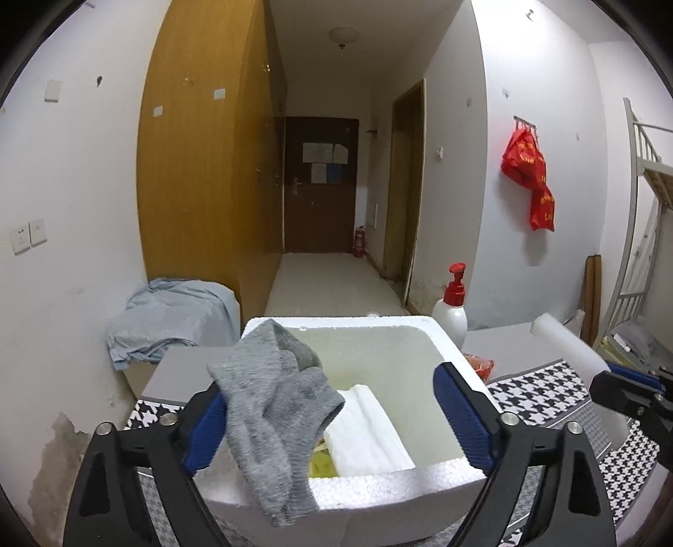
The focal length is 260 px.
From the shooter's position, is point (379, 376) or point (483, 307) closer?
point (379, 376)

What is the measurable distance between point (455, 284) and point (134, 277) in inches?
57.09

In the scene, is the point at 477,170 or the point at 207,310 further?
the point at 477,170

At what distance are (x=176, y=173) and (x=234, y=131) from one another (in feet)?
1.191

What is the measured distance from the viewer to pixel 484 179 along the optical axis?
1116mm

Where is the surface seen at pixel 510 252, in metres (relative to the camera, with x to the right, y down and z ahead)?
(1.014, -0.238, 1.281)

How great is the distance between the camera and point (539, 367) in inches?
15.26

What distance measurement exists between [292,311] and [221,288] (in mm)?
974

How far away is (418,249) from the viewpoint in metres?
2.017

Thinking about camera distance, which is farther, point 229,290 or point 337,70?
point 337,70

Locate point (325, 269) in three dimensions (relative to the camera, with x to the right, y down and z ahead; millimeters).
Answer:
(-159, -288, 3186)

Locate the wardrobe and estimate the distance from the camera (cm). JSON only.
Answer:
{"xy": [202, 168], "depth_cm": 102.8}

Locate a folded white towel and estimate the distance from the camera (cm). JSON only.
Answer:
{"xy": [370, 434], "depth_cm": 17.3}

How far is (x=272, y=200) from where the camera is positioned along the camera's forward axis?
8.332ft

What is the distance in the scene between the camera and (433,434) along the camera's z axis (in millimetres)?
182

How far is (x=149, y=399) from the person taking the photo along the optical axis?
0.295 m

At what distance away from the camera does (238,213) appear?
1.243 meters

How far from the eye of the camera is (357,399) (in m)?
0.212

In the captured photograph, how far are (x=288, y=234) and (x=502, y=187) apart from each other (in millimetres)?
3047

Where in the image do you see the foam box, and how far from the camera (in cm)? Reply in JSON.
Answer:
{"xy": [391, 488], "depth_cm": 9.1}
